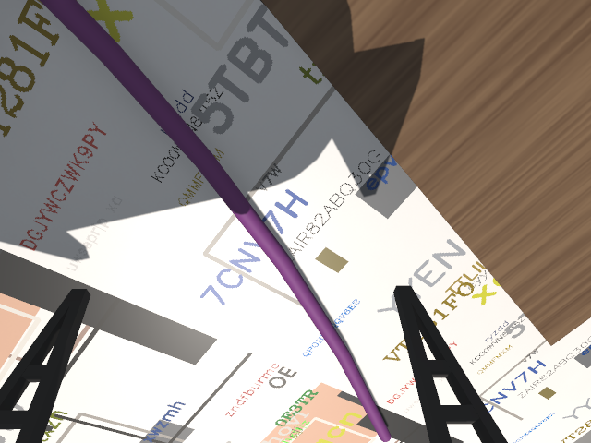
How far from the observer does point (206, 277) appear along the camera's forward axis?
15.1 cm

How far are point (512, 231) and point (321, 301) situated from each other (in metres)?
0.091

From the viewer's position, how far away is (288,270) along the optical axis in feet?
0.495

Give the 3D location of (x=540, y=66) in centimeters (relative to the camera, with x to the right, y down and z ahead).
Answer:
(8.8, -5.6, 14.4)

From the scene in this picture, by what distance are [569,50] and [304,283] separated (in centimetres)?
12.9

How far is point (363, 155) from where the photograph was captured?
143mm

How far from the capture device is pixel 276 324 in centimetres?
17.1

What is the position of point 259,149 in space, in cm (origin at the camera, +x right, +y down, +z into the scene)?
(-1.3, -2.5, 13.2)

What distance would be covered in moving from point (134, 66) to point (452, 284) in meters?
0.163

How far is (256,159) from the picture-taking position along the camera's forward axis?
0.437 ft

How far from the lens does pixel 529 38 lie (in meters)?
0.138

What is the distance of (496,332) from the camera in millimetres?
213

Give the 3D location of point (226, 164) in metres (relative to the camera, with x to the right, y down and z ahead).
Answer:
(-0.024, -0.020, 0.131)

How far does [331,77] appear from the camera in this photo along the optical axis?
0.126 meters

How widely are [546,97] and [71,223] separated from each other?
0.179m

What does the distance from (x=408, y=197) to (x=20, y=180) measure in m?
0.138

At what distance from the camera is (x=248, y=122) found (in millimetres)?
127
